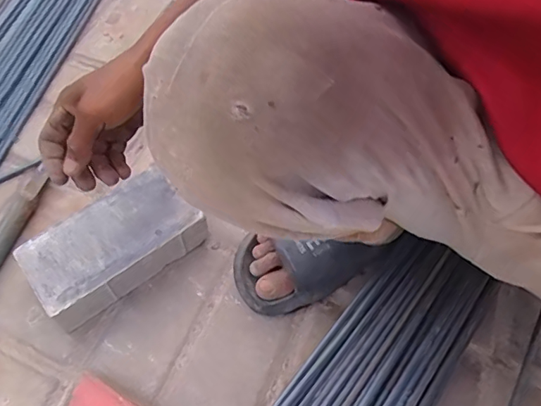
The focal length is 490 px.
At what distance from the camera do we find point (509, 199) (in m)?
0.344

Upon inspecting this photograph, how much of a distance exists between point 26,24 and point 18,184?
33.9 cm

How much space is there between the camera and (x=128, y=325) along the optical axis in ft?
1.872

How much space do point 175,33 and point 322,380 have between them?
38.6 centimetres

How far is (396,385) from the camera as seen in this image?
1.623 feet

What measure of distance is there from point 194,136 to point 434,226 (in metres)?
0.297

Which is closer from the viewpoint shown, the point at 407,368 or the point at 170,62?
the point at 170,62

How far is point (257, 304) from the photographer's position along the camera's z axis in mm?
564

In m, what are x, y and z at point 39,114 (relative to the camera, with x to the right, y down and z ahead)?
(-0.358, -0.138, 0.743)

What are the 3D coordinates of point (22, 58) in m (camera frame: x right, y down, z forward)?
(-0.404, -0.236, 0.779)

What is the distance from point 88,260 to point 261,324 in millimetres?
212

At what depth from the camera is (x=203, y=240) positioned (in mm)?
625

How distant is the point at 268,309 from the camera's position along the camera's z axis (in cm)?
56.3

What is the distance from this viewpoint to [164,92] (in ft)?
0.747

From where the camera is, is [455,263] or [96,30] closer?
[455,263]

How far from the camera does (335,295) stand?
58.7cm

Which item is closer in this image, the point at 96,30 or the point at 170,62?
the point at 170,62

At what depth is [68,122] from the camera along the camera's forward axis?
0.425 m

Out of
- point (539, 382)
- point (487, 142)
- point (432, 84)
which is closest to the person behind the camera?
point (432, 84)

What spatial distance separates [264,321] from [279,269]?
0.210ft

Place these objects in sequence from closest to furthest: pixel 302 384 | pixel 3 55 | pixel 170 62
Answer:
pixel 170 62
pixel 302 384
pixel 3 55

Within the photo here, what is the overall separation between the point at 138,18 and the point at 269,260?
0.536 m

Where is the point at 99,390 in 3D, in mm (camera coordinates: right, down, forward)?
(-174, 191, 493)
